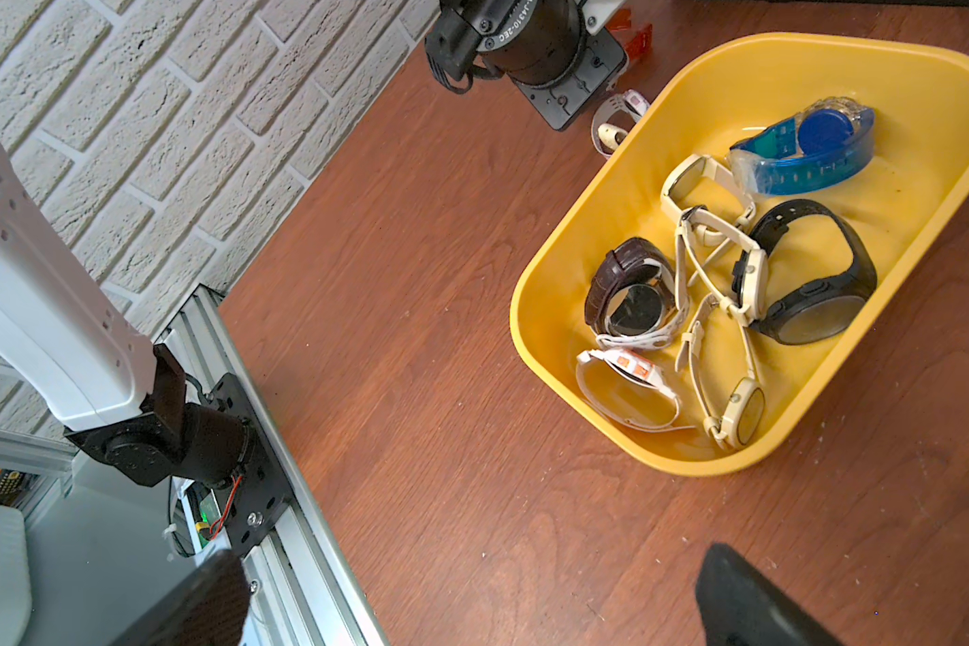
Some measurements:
If the robot turned its wrist camera as little as possible so that the blue watch just slipped out of view, would it turn right or left?
1: right
2: left
2
On which side should I place a label so it stays clear of the blue watch, left or right?
1: left
2: right
1
